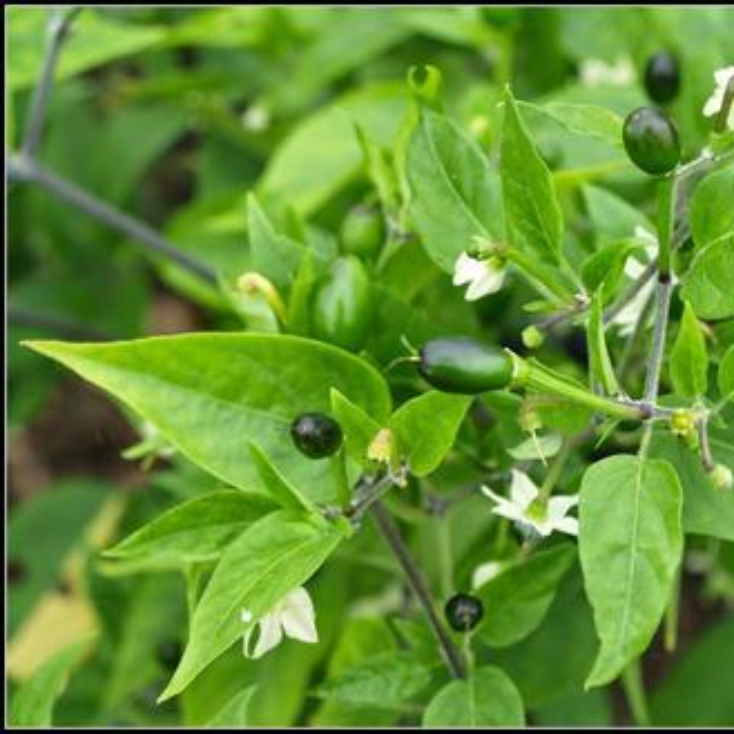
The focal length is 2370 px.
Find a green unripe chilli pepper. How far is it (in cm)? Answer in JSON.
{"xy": [465, 367], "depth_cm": 31.5}
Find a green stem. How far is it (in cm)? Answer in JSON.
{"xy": [567, 389], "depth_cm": 32.0}
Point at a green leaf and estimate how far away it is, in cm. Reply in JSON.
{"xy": [228, 396], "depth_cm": 34.2}
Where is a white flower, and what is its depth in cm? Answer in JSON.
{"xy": [645, 291], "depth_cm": 36.3}
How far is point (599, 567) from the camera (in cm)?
31.1
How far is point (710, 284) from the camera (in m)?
0.325
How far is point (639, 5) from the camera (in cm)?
50.2
